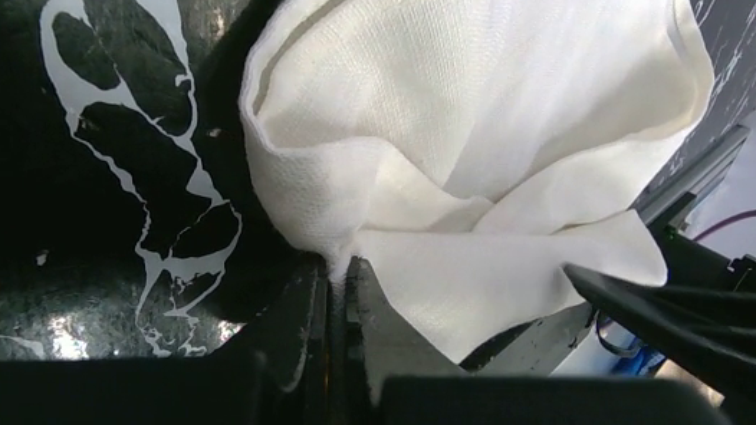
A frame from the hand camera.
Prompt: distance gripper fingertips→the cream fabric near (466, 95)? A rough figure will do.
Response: 62 mm

